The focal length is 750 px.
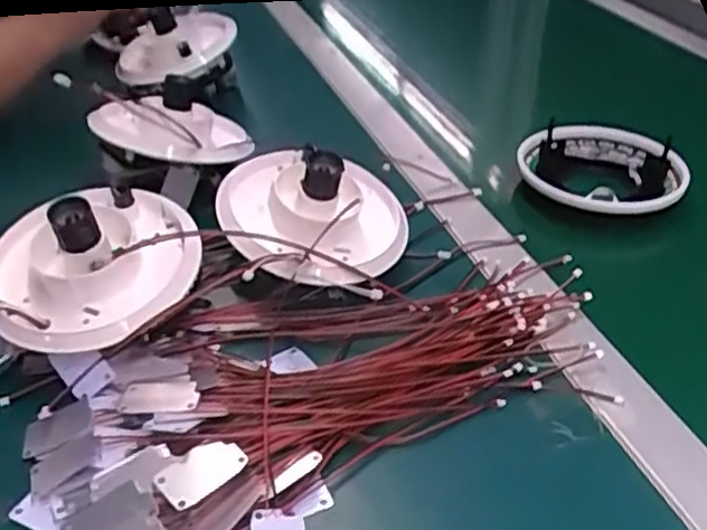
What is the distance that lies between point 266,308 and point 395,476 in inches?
5.82

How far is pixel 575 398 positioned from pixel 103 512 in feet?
0.83

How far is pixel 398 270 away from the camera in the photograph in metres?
0.49

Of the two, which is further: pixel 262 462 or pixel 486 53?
pixel 486 53

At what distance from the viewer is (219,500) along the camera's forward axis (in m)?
0.35

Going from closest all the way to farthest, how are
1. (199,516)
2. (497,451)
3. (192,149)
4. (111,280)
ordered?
(199,516), (497,451), (111,280), (192,149)

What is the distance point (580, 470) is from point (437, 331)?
11.3 cm

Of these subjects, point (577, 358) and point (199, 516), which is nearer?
point (199, 516)

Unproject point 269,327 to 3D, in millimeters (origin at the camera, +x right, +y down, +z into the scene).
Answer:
(-52, 38, 466)

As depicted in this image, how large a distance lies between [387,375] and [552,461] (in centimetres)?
9.9

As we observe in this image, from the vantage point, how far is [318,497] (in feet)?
1.21

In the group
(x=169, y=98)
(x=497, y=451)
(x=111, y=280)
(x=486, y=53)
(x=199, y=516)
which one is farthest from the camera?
(x=486, y=53)

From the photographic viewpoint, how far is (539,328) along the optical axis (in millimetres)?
458

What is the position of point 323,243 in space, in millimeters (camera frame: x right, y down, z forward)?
(-18, -14, 472)

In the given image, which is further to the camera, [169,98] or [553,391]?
[169,98]

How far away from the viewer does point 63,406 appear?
0.41m

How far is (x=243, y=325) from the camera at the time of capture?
1.542 feet

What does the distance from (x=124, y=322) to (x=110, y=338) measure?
0.045 feet

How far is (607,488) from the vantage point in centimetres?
37.4

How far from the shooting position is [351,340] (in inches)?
18.07

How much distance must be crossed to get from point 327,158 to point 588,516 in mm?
266

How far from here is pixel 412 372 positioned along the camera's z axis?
42.4cm

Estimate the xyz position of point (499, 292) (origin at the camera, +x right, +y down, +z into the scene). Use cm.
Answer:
(9.4, 1.8, 47.9)
